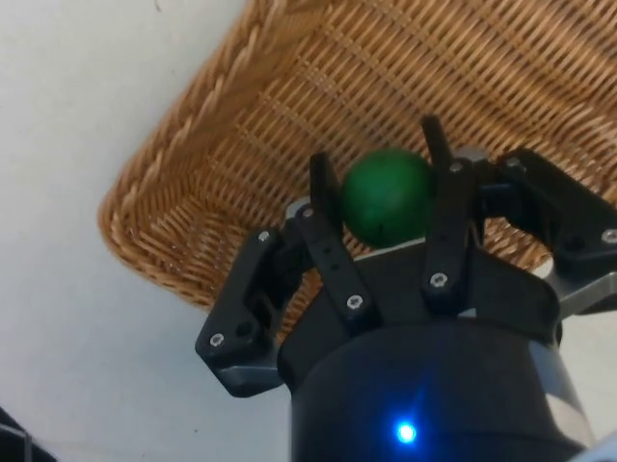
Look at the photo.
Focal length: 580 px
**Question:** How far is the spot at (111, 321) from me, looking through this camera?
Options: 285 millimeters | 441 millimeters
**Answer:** 441 millimeters

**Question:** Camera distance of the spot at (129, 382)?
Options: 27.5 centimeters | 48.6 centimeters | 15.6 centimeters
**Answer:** 48.6 centimeters

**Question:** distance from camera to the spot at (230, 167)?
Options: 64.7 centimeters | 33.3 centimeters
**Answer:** 33.3 centimeters

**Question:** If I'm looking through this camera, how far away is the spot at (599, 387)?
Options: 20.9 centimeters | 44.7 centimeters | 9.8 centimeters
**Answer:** 44.7 centimeters

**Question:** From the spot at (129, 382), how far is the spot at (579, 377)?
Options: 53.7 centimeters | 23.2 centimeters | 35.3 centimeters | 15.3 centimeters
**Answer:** 35.3 centimeters

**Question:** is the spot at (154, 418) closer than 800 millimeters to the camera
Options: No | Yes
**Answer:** Yes

